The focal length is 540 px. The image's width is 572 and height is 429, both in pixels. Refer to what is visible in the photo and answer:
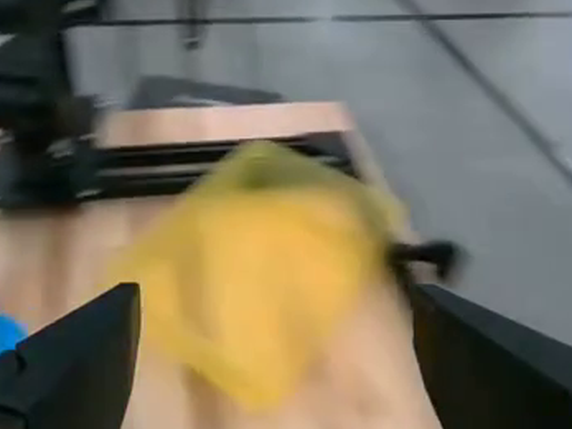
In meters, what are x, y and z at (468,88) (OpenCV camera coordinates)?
(0.877, -0.612, 2.707)

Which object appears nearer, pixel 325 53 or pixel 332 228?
pixel 332 228

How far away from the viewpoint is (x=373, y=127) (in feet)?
7.741

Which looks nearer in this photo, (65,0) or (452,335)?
(452,335)

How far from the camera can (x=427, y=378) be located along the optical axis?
0.101m

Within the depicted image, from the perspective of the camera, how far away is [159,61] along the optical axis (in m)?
2.542

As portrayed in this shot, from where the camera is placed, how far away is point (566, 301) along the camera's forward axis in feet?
5.830

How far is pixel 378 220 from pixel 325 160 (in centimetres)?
13.2

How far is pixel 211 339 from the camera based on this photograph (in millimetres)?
498

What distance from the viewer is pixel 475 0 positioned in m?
3.521

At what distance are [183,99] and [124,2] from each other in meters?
1.116

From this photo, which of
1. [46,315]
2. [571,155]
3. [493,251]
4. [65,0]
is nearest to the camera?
[65,0]

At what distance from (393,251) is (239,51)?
231.6cm

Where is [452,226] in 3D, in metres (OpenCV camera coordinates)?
(0.578, 0.044, 1.960)

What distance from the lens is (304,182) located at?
63.0 centimetres

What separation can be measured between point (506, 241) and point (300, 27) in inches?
66.66

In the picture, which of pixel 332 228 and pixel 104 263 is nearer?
pixel 104 263

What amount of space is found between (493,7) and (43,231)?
138.85 inches

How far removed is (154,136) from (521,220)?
5.505ft

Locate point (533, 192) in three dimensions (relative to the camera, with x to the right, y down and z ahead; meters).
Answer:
(0.939, -0.085, 2.163)

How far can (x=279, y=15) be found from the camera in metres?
3.073

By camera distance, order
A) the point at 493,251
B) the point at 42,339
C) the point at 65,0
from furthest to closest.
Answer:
1. the point at 493,251
2. the point at 65,0
3. the point at 42,339

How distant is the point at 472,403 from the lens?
87 mm
